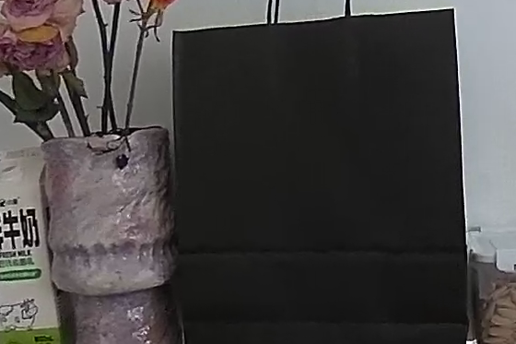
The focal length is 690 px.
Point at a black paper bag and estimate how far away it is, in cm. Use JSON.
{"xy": [319, 192], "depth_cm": 58.1}
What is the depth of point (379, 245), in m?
0.575
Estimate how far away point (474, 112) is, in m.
0.638
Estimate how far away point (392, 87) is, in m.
0.546
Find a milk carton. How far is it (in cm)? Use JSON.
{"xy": [12, 208], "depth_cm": 66.1}
